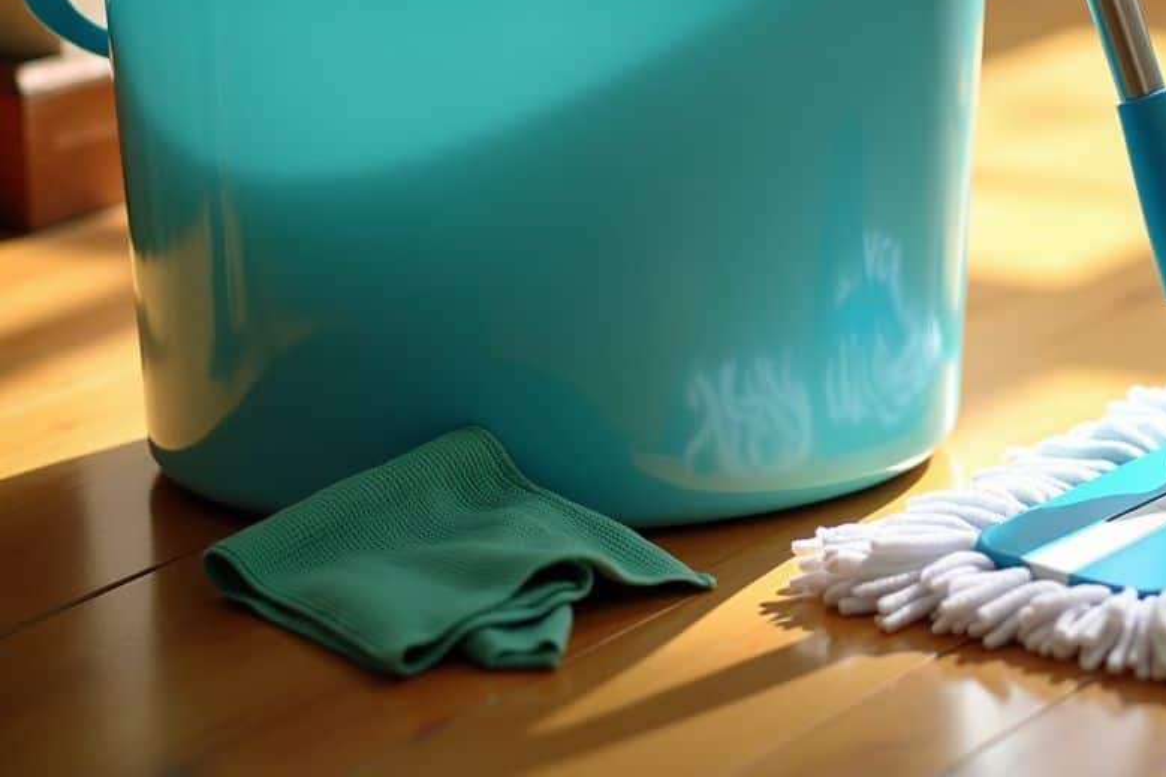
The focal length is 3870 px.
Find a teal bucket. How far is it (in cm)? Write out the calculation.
Location: (551, 142)
Edges: (126, 142), (970, 142)
Span in the image = 970 - 126 = 844 px
Real span ≈ 29.0 cm
Distance from the camera = focal length * real span / span in the image = 3870 * 29.0 / 844 = 133.0 cm
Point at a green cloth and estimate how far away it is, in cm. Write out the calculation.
Location: (437, 560)
Edges: (204, 568), (707, 577)
Span in the image = sqrt((707 - 204)^2 + (577 - 568)^2) = 503 px
Real span ≈ 16.9 cm
Distance from the camera = focal length * real span / span in the image = 3870 * 16.9 / 503 = 130.0 cm
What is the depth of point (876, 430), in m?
1.388
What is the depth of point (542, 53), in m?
1.290
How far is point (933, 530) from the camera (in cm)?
131.8
